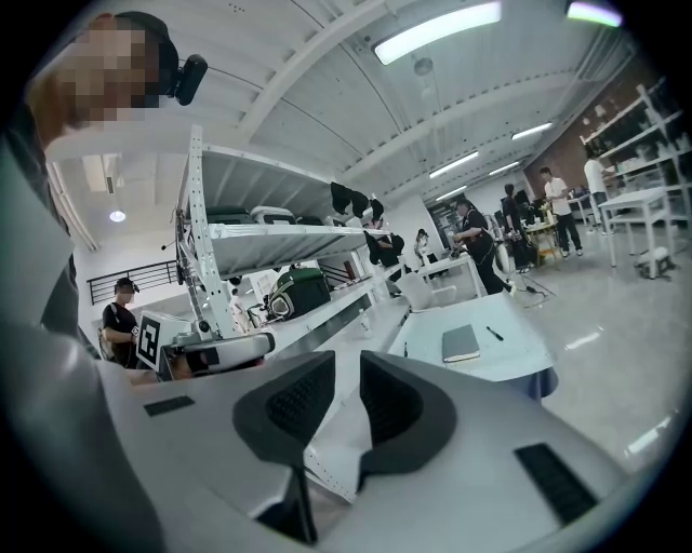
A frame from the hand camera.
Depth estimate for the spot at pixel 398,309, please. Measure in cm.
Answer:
Close to 161 centimeters.
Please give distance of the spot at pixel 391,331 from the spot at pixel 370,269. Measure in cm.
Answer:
125 centimeters
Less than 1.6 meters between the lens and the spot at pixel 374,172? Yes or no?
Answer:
no
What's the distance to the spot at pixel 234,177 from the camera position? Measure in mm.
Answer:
The spot at pixel 234,177 sits about 722 millimeters away.
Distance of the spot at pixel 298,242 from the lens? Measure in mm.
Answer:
About 1011 millimeters.
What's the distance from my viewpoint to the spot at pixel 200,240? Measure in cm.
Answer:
40 centimeters or so.
